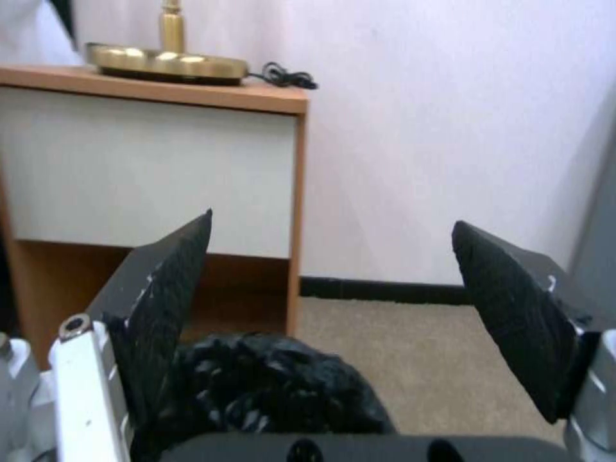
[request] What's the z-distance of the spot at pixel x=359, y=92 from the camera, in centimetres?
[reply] 75.3
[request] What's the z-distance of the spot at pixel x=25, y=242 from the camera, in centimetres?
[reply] 41.5
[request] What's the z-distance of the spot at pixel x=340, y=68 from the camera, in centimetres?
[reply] 73.7
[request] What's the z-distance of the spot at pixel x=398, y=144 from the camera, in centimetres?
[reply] 78.9
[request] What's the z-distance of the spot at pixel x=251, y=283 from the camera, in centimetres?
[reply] 76.5
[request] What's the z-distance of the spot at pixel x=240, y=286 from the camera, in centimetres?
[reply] 76.1
